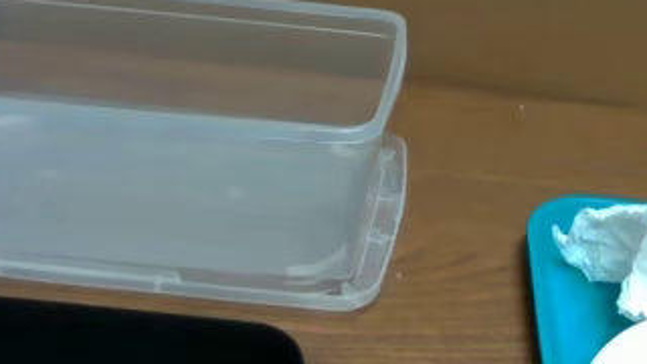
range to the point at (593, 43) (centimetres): 55.1
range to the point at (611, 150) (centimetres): 50.1
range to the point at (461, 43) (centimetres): 58.1
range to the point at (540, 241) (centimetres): 39.2
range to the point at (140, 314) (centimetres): 29.2
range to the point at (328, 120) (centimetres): 47.8
